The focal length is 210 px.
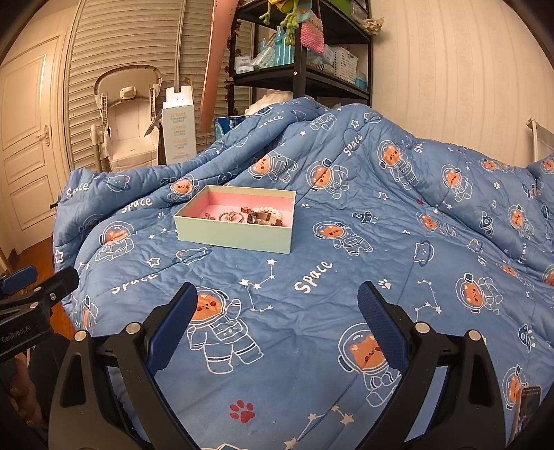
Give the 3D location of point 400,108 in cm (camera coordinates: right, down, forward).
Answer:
(80.9, -75.1, 106.6)

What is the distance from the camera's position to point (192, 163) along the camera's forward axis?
50.8 cm

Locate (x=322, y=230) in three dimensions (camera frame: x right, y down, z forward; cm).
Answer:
(8.7, 1.4, 39.8)

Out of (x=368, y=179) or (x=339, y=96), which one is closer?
(x=368, y=179)

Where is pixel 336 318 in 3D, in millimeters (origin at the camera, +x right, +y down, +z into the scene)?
(70, 112, 226)

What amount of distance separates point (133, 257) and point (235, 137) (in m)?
0.447

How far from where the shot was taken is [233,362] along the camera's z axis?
0.552 ft

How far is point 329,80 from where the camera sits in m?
0.821

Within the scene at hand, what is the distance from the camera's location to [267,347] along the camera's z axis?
0.190 meters

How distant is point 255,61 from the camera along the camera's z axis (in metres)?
0.849

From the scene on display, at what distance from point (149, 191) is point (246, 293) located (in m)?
0.348

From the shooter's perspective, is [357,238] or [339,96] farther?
[339,96]

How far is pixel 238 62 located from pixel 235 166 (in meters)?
0.789

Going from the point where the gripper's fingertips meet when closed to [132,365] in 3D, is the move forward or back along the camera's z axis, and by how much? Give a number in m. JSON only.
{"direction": "back", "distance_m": 0.086}

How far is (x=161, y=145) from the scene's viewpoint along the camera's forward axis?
117.1 centimetres

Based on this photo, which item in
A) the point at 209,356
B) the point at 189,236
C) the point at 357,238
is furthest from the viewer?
the point at 357,238

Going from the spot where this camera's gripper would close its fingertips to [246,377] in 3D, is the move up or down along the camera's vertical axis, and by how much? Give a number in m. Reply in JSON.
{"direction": "down", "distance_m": 0.103}

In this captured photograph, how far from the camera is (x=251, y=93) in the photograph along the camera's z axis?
1786 millimetres

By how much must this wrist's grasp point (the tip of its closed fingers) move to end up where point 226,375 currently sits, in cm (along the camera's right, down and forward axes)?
(-4.6, 10.2, 2.5)

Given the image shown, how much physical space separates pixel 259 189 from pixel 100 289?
0.358 meters

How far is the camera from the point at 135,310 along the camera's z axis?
20.2 cm

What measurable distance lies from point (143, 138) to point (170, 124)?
2.622ft

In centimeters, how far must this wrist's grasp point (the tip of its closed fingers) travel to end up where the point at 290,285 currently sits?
15.4

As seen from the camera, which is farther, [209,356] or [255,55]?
[255,55]

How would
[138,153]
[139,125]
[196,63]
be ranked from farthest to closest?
[196,63] → [139,125] → [138,153]

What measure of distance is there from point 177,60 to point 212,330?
1.778m

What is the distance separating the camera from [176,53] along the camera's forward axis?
1.094 metres
